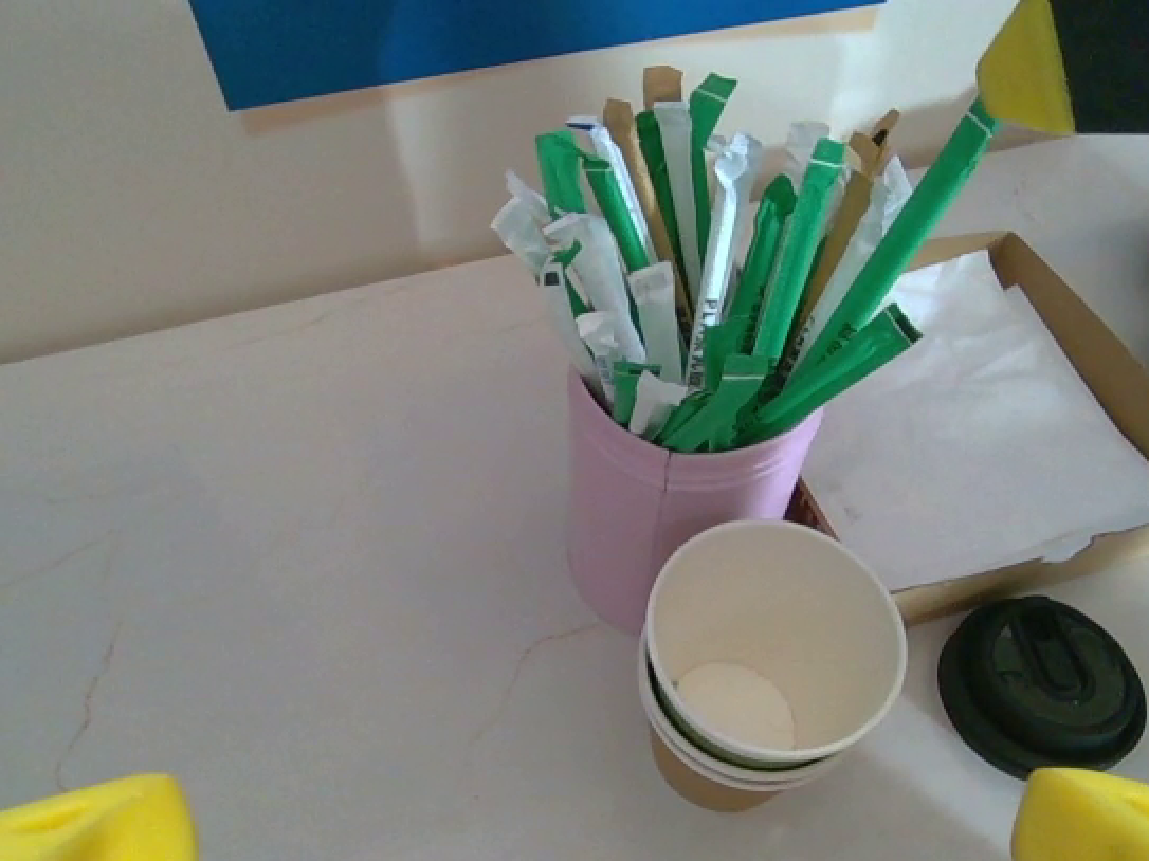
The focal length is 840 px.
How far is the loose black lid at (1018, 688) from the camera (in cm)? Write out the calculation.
Physical size ≈ 8.9 cm
Opposite edges: (939, 699), (1136, 673)
Size in pixels = √((1136 − 939)² + (699 − 673)²) = 199 px
Distance = focal length × physical size ÷ size in pixels = 840 × 8.9 ÷ 199 = 37.6 cm
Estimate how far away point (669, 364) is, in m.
0.291
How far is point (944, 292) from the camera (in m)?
0.522
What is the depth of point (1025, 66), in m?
0.196
